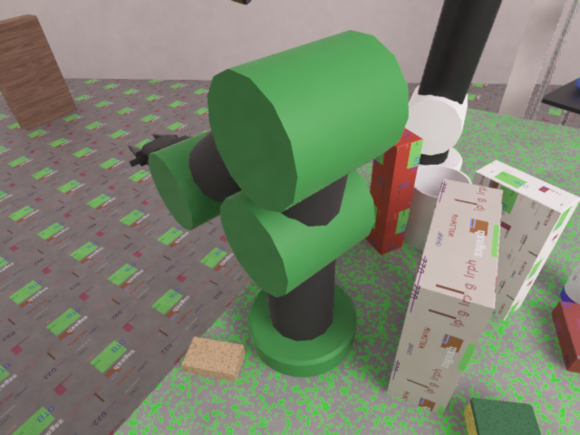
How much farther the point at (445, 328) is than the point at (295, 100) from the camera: 95 mm.
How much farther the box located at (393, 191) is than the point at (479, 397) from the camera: 93 mm.
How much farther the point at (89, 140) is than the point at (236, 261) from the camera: 875 mm.
